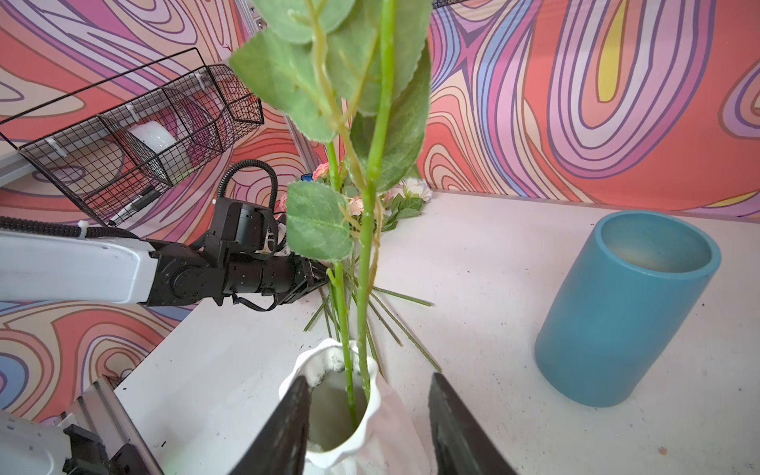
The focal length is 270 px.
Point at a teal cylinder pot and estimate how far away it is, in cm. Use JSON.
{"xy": [624, 312], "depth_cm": 21.8}
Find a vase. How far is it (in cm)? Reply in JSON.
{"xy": [371, 411], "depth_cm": 15.9}
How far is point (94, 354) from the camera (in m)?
0.534
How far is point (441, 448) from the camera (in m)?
0.082
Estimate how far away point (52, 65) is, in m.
0.432
